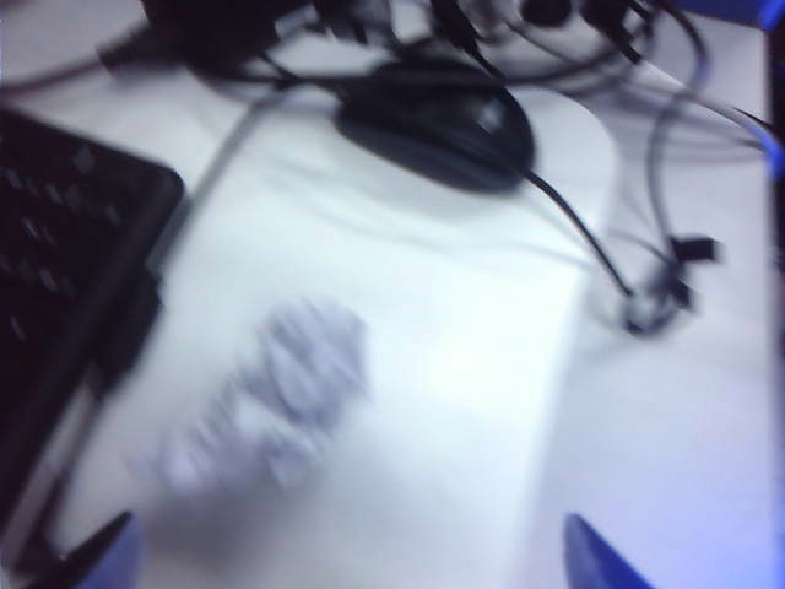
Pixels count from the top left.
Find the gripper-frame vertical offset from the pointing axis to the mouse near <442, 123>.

22 mm up

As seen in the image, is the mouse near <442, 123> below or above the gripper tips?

above

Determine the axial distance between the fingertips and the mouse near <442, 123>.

roughly 208 mm

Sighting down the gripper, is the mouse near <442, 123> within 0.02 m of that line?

nope

